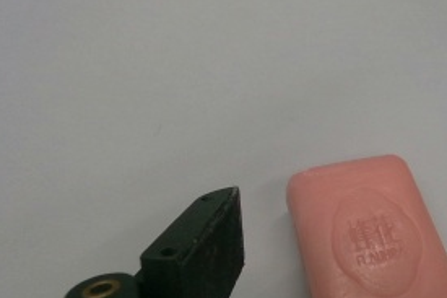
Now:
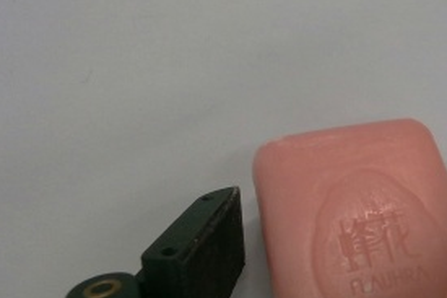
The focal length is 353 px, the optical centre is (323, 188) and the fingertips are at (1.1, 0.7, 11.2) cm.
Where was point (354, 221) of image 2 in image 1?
[357, 220]
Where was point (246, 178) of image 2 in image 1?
[279, 199]
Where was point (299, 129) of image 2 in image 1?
[315, 164]
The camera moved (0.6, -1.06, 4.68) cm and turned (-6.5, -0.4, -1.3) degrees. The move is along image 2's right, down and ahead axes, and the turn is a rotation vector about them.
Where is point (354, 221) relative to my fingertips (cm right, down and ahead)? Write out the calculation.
Match in image 1: (357, 220)
Lens distortion: small
Corrected for the turn = (357, 220) rotated by (6.5, 0.4, 1.3) degrees = (359, 181)
Shift in y = 181 - 221 = -40 px
Pixels from centre = 181 - 188 = -7 px
Depth = (focal length × move down - pixels from centre × move ahead) / shift = (353 × (-1.06) - (-7) × 4.68) / (-40) = (-374.18 - (-32.76)) / (-40) = -341.42 / (-40) = 8.5 cm
Right of the camera = (x - centre x) × depth / focal length = (354 - 323) × 8.5 / 353 = 0.7 cm
Down from the camera = (y - centre y) × depth / focal length = (221 - 188) × 8.5 / 353 = 0.8 cm
From the fingertips = (right, down, depth) - fingertips = (0.7, 0.8, 8.5) - (1.1, 0.7, 11.2) = (-0.4, 0.1, -2.7) cm
Between the fingers? maybe
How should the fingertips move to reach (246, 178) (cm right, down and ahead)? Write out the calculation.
Match in image 1: (279, 199)
Lens distortion: small
Corrected for the turn = (279, 199) rotated by (6.5, 0.4, 1.3) degrees = (282, 158)
Shift in x = 282 - 246 = 36 px
Pixels from centre = 282 - 323 = -41 px
Depth = (focal length × move right - pixels from centre × move ahead) / shift = (353 × 0.6 - (-41) × 4.68) / 36 = (211.8 - (-191.88)) / 36 = 403.68 / 36 = 11.2 cm
Right of the camera = (x - centre x) × depth / focal length = (246 - 323) × 11.2 / 353 = -2.4 cm
Down from the camera = (y - centre y) × depth / focal length = (178 - 188) × 11.2 / 353 = -0.3 cm
From the fingertips = (right, down, depth) - fingertips = (-2.4, -0.3, 11.2) - (1.1, 0.7, 11.2) = (-3.5, -1.0, 0.0) cm
Between the fingers? maybe
